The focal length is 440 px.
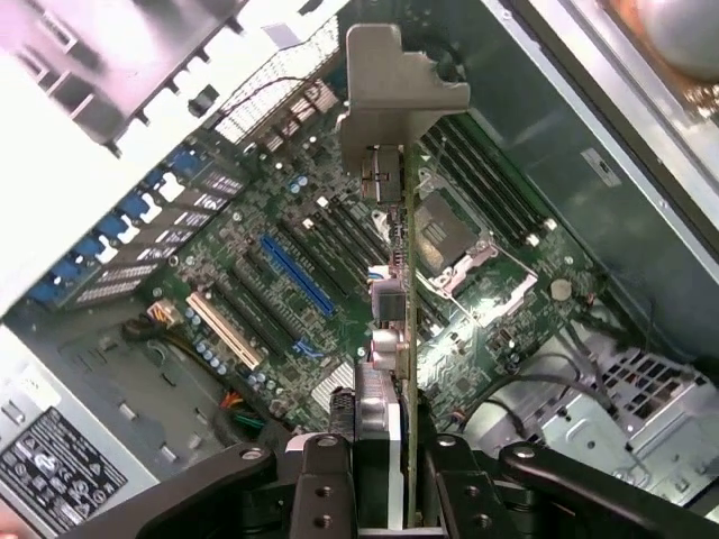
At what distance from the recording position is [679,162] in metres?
0.42

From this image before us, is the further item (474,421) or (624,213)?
(474,421)

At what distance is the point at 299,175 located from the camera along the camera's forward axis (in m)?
0.39

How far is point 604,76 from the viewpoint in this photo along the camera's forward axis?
16.22 inches

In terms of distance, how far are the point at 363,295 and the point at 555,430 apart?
0.610 feet

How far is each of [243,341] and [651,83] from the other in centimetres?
44.7

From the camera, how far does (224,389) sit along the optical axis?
388mm

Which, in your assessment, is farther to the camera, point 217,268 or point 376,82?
point 217,268

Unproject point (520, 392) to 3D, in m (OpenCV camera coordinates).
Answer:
(0.152, 0.111, 0.413)

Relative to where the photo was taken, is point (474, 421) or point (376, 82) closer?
point (376, 82)

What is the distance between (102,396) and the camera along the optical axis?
27.7 centimetres

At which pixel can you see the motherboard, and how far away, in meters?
(260, 225), 0.394 meters

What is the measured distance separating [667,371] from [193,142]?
1.302 ft

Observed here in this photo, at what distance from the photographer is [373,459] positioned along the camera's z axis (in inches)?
4.43

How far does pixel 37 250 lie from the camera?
246 mm

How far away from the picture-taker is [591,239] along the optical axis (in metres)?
0.37

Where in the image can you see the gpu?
[407,282]

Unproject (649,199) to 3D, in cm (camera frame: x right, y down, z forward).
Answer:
(16.4, -4.2, 24.6)

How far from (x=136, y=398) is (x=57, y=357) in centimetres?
5.7
